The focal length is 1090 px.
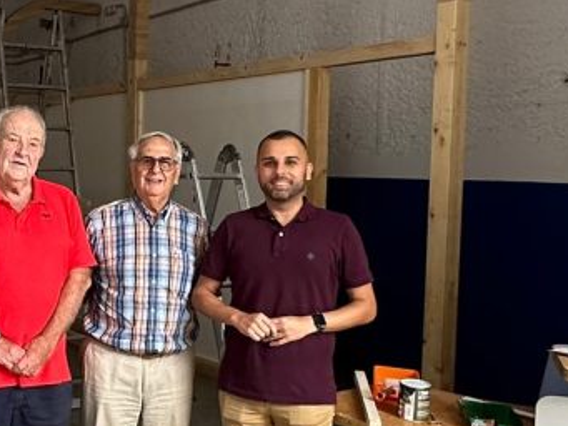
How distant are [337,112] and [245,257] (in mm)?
4000

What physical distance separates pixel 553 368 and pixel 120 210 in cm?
139

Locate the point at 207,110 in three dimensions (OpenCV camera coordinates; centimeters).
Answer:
(-44, -59, 629)

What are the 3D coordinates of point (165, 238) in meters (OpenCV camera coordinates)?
(-0.32, 0.07, 2.95)

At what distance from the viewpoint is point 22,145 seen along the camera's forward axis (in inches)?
104

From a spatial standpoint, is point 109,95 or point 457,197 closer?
point 457,197

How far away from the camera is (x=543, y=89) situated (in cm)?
582

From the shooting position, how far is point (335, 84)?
22.5ft

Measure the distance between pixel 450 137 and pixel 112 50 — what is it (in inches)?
193

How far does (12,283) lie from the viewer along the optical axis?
2.70 meters

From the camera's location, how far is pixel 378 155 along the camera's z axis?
260 inches

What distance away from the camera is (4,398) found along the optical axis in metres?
2.69

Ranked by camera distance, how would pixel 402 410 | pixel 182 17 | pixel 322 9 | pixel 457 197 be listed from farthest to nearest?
pixel 182 17 > pixel 322 9 > pixel 457 197 > pixel 402 410

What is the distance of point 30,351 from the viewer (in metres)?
2.69

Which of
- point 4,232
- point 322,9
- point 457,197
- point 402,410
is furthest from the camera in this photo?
point 322,9

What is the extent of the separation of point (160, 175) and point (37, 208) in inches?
14.1

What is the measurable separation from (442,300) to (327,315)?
2.31 m

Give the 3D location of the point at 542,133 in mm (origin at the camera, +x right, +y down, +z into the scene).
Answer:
(1235, -391, 5814)

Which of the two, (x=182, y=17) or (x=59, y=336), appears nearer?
(x=59, y=336)

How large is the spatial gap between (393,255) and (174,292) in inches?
143

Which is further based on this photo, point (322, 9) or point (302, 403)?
point (322, 9)

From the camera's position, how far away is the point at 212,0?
8.03m

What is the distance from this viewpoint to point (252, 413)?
301 cm
